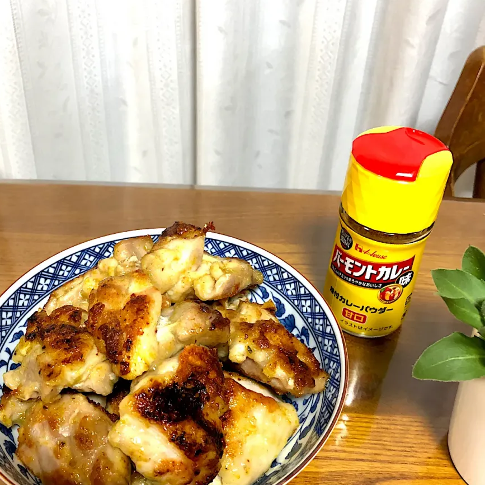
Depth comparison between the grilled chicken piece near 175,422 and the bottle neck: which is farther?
The bottle neck

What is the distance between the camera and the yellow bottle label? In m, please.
Approximately 0.429 meters

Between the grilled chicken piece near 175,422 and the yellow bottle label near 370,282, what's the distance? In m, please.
Approximately 0.148 meters

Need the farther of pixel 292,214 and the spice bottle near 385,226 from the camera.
Pixel 292,214

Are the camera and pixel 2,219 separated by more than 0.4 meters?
Yes

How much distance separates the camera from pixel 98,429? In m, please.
Approximately 0.359 meters

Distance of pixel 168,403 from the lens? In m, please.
Approximately 0.351 meters

